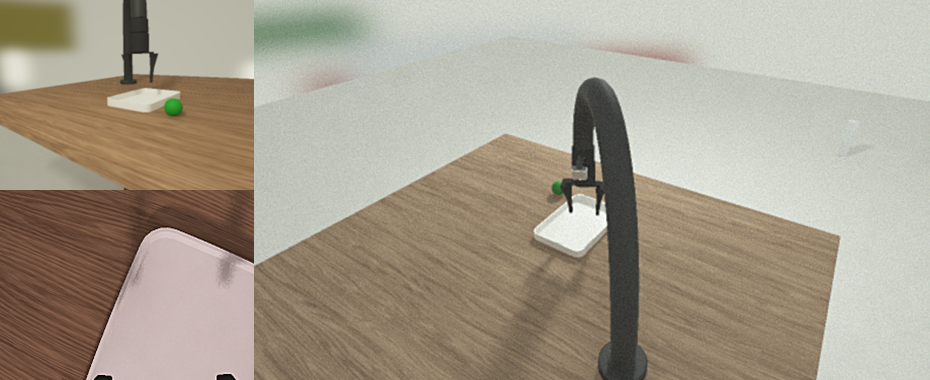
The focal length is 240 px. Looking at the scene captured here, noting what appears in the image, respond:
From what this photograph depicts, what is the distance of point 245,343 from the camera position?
0.17 meters

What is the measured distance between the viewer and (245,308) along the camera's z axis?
0.580 feet

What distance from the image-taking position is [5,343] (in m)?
0.21

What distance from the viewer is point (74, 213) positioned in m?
0.21

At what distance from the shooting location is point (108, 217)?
202mm

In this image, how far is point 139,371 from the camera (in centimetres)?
18.6

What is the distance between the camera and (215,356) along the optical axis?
0.18 metres

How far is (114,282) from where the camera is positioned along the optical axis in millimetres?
198
